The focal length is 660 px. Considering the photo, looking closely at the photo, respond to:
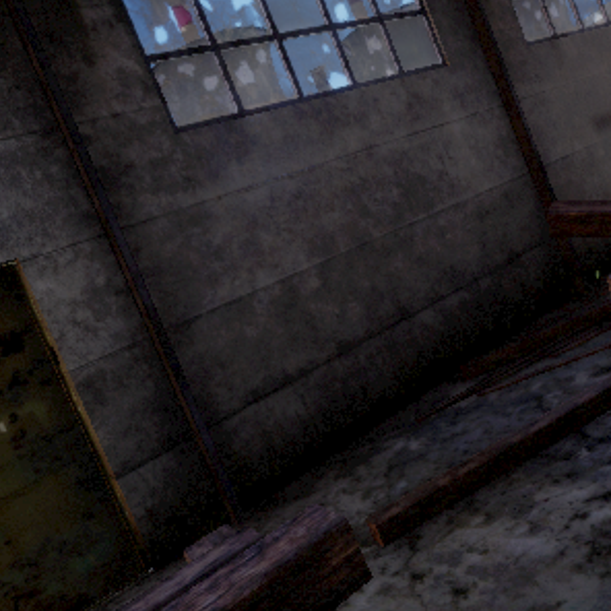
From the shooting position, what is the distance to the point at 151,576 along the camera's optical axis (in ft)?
25.1

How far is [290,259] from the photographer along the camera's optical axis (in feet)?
30.4

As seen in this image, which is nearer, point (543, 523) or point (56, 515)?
point (543, 523)

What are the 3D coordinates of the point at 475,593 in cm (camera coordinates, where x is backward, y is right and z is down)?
(-482, 125, 210)

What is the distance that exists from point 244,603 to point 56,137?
7046mm

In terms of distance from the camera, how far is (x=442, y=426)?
8503mm

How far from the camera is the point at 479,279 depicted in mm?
11201

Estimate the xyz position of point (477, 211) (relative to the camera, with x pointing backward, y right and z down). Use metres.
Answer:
(-11.42, 3.02, -1.64)

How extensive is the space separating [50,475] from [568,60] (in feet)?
40.9

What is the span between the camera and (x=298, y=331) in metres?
9.16

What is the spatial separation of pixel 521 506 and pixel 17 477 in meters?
5.24

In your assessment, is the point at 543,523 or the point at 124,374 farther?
the point at 124,374

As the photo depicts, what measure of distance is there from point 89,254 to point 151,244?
769 mm

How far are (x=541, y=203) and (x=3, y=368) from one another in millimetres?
9636

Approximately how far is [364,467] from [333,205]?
3.85 metres

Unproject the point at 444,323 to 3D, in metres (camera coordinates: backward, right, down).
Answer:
(-10.63, 2.26, 0.28)

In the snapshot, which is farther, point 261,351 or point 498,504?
point 261,351

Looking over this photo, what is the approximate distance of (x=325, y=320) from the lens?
9.42 m

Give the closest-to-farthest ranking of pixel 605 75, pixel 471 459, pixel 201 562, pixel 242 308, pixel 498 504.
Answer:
1. pixel 201 562
2. pixel 498 504
3. pixel 471 459
4. pixel 242 308
5. pixel 605 75

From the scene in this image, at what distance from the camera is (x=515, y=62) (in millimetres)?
12586

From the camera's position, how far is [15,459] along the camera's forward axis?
731 centimetres

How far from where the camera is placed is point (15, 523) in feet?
23.7

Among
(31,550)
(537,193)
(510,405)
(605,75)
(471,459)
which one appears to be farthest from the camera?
(605,75)
